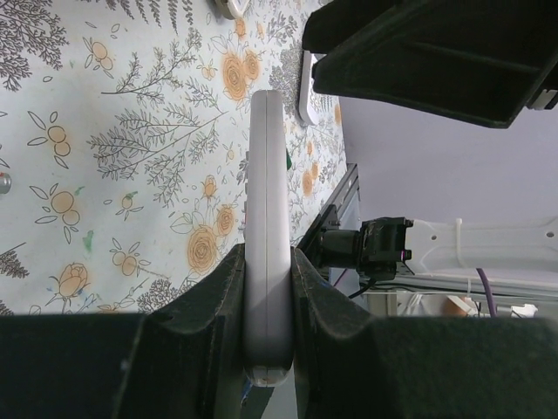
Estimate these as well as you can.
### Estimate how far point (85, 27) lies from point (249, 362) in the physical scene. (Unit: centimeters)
20.6 centimeters.

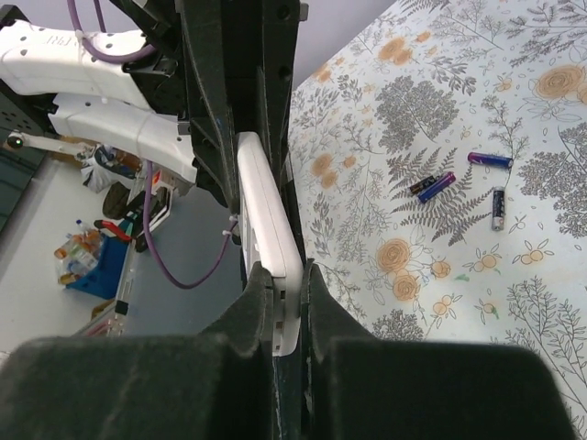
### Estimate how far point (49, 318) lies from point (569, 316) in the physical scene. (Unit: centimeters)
250.6 centimeters.

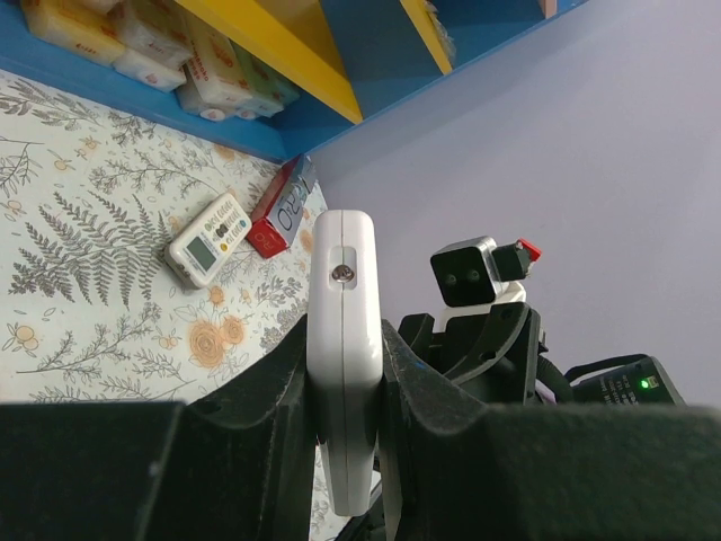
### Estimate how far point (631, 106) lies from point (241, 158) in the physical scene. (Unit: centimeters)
54.9 centimeters.

